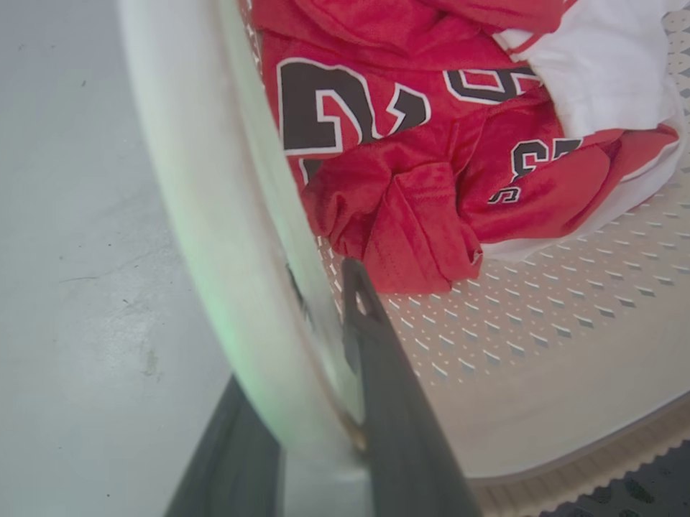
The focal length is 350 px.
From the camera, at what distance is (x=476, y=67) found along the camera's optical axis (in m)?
0.187

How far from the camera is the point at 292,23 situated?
165 millimetres

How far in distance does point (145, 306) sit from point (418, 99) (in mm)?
207

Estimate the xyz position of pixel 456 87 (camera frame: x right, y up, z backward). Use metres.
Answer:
(0.062, 0.095, -0.192)

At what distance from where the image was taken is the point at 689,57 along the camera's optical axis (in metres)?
0.215

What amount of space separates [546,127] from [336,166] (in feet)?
0.393

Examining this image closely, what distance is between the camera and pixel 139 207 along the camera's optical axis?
208mm

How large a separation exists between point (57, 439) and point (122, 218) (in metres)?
0.170

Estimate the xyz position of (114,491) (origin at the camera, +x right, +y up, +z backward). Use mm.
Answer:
(-174, -177, -257)

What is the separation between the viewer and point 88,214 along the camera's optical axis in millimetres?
206

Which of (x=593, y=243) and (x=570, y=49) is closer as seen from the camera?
(x=570, y=49)

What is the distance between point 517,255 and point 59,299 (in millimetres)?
292

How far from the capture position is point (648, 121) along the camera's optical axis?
0.208m

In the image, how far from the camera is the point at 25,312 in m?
0.207

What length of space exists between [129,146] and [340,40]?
0.136m

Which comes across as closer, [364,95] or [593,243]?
[364,95]

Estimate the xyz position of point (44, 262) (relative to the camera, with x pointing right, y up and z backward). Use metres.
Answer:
(-0.183, -0.003, -0.203)

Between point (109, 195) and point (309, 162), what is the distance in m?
0.126

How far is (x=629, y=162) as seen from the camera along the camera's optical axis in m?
0.220

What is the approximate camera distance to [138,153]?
202 millimetres
